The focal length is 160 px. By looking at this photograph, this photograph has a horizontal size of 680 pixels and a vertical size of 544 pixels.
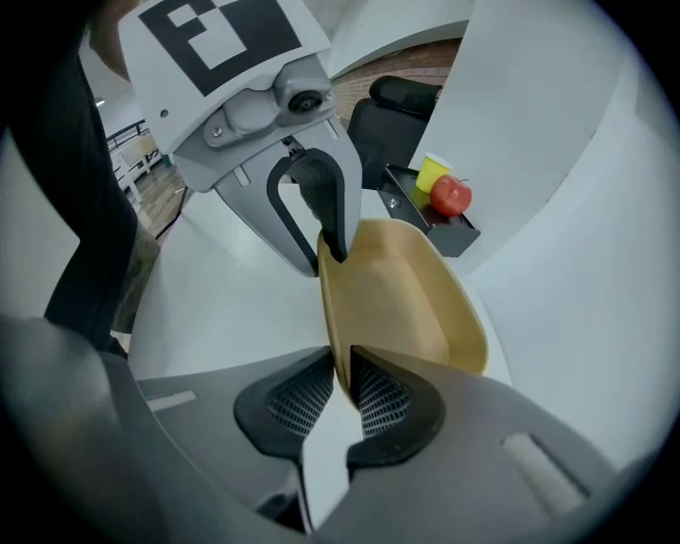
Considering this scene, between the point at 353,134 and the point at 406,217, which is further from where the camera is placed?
the point at 353,134

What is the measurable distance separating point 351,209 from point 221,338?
0.217m

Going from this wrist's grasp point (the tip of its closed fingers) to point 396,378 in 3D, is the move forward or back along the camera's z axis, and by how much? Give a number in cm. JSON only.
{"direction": "back", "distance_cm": 4.5}

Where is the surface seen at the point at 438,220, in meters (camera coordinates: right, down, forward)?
(0.183, -0.090, 0.270)

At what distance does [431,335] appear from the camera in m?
0.144

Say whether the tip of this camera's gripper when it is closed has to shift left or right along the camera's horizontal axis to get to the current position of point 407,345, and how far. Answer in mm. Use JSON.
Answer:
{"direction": "right", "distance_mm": 71}

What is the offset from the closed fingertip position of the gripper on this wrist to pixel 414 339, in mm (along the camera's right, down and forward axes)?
(79, 18, 35)

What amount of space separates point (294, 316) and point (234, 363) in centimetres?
9.8

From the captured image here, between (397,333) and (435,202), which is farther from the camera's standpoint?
(435,202)

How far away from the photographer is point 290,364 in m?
0.076

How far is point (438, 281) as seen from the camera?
0.154 meters

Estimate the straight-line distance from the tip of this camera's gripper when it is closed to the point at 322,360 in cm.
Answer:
1.8

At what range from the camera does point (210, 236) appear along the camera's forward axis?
24.3 centimetres

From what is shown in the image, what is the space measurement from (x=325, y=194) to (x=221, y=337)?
211mm

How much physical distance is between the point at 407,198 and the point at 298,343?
1.074ft

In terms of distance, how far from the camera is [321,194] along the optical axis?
0.441 feet

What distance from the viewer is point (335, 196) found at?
0.399 feet

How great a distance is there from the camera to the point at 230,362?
0.504 feet

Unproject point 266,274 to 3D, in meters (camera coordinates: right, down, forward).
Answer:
(-0.114, 0.010, 0.230)

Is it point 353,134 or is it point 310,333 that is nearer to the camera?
point 310,333

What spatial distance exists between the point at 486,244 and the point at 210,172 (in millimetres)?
416

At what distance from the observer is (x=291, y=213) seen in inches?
12.35

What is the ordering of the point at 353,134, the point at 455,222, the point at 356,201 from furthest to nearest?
1. the point at 353,134
2. the point at 455,222
3. the point at 356,201

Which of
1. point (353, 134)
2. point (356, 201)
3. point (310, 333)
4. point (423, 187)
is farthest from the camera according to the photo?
point (353, 134)

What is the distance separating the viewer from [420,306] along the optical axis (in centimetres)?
15.8

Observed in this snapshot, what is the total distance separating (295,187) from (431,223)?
0.318 meters

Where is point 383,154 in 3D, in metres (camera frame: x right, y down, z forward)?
(0.201, -0.545, 0.665)
